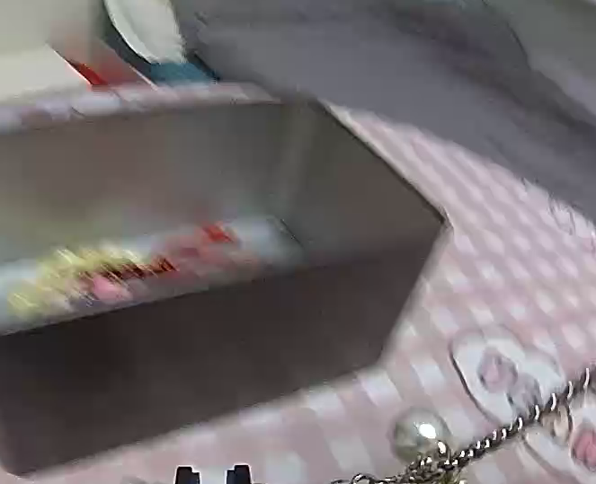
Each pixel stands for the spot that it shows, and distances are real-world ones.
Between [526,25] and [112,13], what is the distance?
125.7 centimetres

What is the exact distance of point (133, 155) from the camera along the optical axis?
0.20 m

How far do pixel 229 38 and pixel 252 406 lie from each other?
1008 millimetres

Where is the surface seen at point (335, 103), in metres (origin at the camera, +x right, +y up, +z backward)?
(0.067, 0.235, -0.924)

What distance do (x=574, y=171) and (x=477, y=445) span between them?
3.025 feet

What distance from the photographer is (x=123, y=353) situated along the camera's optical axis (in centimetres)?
12.7

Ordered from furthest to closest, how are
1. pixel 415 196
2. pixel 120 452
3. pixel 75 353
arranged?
pixel 415 196 > pixel 120 452 > pixel 75 353

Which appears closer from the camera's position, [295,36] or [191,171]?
[191,171]

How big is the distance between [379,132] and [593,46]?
1.45m

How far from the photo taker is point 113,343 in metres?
0.12

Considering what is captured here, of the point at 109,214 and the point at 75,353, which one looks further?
the point at 109,214

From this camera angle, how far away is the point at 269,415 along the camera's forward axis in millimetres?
178

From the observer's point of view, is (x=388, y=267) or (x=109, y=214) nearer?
(x=388, y=267)

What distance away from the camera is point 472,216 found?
1.041 feet

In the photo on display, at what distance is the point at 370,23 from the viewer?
1298 millimetres

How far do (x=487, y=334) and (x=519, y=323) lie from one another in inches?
0.94

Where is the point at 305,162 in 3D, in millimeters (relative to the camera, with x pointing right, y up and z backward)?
(4, 34, -236)

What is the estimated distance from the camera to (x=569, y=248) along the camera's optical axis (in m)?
0.32

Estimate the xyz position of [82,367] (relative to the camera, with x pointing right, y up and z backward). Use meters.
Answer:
(-0.051, -0.029, -0.122)

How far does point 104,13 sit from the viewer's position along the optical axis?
1199 millimetres

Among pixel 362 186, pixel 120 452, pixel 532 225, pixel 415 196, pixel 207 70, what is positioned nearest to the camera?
pixel 120 452

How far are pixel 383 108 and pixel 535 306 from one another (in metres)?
0.73

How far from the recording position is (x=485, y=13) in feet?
5.21
